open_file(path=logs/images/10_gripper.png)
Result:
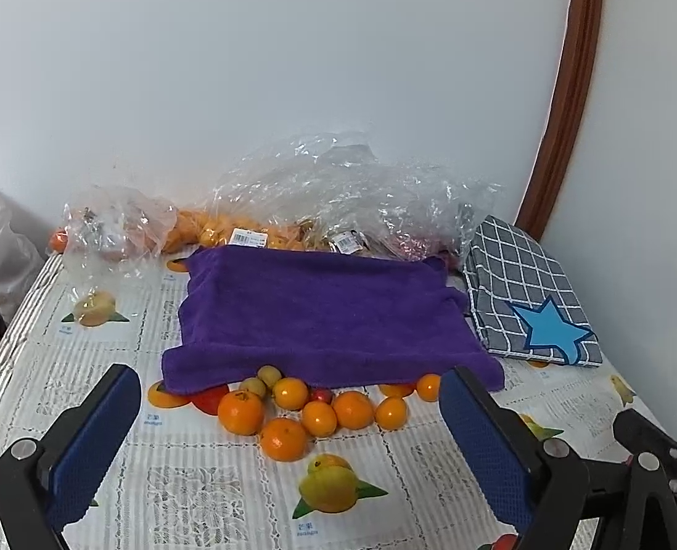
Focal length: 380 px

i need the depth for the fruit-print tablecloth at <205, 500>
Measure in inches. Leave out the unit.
10.1
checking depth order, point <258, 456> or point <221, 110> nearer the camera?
point <258, 456>
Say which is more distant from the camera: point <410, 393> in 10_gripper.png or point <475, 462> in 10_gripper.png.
point <410, 393> in 10_gripper.png
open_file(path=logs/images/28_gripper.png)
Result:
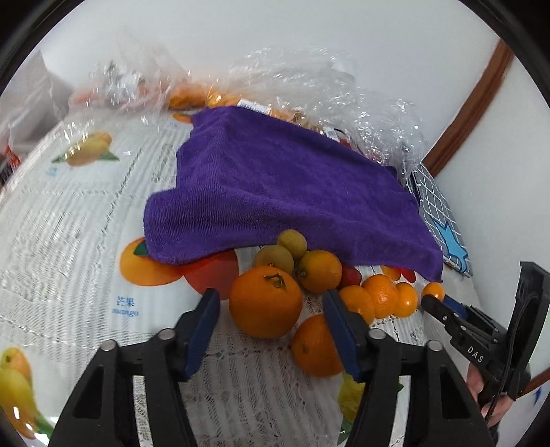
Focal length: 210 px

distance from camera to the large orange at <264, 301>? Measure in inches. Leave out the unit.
4.1
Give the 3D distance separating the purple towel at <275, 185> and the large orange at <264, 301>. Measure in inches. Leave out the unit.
5.7
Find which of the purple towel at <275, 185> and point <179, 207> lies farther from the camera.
purple towel at <275, 185>
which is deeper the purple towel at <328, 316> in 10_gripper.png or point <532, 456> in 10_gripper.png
purple towel at <328, 316> in 10_gripper.png
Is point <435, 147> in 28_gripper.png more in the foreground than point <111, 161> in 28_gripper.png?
nope
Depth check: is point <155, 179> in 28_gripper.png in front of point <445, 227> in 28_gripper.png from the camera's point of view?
yep
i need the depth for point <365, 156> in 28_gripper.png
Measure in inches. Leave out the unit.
15.2
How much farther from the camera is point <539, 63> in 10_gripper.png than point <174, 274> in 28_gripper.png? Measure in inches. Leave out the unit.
20.4
